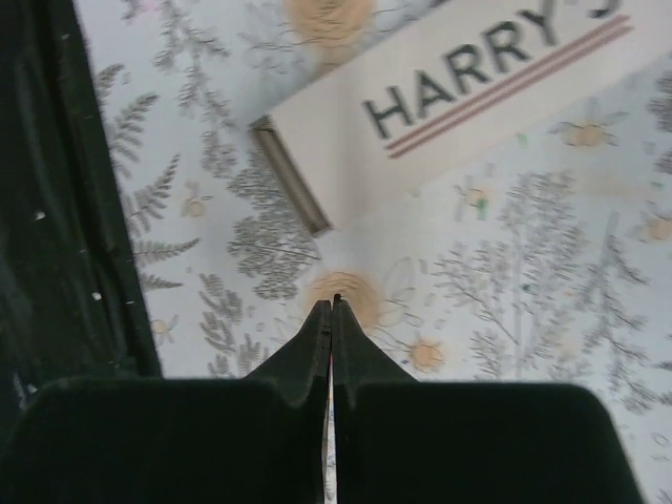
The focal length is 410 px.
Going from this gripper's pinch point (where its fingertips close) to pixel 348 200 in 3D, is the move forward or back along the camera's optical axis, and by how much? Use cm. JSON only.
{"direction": "forward", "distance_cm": 2.1}

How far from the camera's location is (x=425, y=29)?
0.494 feet

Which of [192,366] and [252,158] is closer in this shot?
[252,158]

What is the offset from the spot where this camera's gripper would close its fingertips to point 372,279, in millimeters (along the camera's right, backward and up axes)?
(20, -68, 7)

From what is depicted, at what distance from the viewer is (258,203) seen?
0.682ft

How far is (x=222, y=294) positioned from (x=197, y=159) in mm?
72

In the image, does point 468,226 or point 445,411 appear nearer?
point 445,411

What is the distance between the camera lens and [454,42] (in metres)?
0.150

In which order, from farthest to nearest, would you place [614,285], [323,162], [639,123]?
[614,285] → [639,123] → [323,162]

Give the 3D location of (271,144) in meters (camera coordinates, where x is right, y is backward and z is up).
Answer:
(-0.027, -0.169, 0.046)

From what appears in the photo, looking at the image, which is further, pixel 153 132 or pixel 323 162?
pixel 153 132

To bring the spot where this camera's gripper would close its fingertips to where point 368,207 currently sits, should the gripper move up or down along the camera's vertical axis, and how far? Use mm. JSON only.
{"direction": "up", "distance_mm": 39}

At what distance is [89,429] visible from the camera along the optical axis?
3.1 centimetres

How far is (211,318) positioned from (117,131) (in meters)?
0.107

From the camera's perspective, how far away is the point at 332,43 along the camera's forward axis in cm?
18.4

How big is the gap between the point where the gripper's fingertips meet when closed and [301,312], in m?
0.078

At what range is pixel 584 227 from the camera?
20.3 cm

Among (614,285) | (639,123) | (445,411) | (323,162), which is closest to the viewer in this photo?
(445,411)

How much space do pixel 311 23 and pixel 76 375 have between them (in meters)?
0.236

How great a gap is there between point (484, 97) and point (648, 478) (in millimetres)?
251

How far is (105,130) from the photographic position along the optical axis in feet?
0.663

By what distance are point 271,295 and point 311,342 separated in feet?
0.411

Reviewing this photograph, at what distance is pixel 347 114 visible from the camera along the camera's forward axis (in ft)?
0.522

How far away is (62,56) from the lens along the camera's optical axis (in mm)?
193

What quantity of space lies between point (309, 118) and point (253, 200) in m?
0.062

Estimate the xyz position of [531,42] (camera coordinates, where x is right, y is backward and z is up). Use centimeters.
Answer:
(7.1, -14.9, 7.8)

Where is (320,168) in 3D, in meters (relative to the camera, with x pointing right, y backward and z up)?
(-0.006, -0.167, 0.036)
